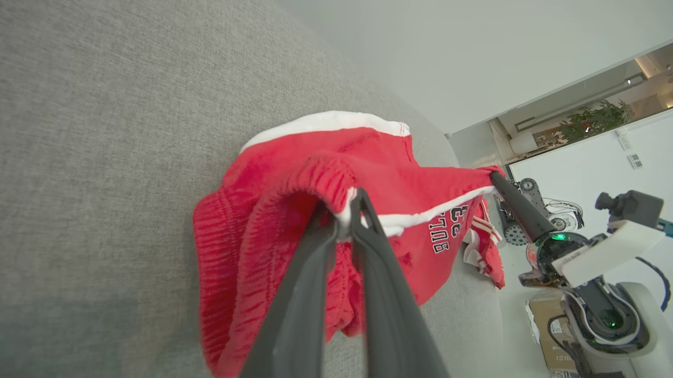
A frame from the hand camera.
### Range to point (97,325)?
It's roughly 10 centimetres from the lens.

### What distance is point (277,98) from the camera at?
Close to 21 centimetres.

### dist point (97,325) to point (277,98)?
approx 17 centimetres

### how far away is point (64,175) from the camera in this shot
Maybe 10 centimetres.

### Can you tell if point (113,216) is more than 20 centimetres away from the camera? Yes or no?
No

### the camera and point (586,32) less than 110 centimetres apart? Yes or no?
Yes

